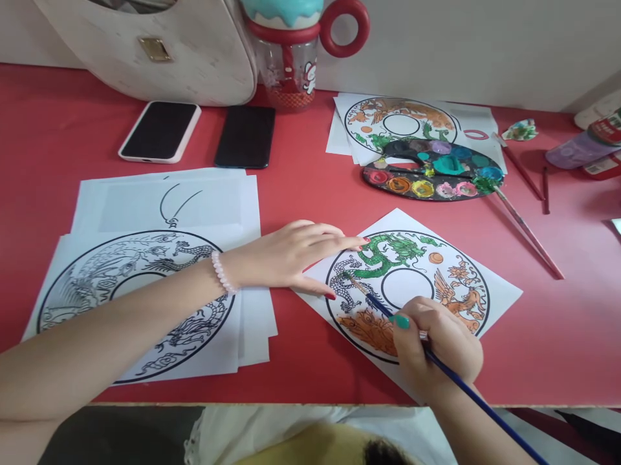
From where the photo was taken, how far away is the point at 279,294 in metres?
0.23

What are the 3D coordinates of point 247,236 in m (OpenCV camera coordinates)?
(-0.078, 0.007, 0.261)

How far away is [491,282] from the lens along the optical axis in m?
0.24

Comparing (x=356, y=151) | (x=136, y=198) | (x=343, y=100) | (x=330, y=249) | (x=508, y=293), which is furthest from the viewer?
(x=343, y=100)

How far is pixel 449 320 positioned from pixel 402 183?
0.24 meters

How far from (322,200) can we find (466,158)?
0.25m

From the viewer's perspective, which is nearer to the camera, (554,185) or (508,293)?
(508,293)

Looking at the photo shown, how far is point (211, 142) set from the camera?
0.32 m

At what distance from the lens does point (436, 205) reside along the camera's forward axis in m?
0.28

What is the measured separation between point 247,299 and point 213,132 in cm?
33.2

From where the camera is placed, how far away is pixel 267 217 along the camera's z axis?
0.27 m

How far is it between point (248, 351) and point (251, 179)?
0.27 m

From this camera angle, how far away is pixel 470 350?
0.434 ft

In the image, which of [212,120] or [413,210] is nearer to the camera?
[413,210]

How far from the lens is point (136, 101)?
34.1cm

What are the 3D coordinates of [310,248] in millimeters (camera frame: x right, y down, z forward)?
(0, 22, 203)

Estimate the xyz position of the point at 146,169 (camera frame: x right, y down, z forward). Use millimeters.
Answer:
(-229, -119, 297)

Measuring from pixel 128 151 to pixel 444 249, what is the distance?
467mm

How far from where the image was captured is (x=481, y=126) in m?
0.34

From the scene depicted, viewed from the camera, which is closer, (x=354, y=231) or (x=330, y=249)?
(x=330, y=249)

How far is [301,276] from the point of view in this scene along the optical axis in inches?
8.62

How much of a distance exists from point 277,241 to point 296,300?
93 mm

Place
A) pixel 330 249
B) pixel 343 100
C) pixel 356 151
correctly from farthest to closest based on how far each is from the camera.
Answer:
pixel 343 100, pixel 356 151, pixel 330 249
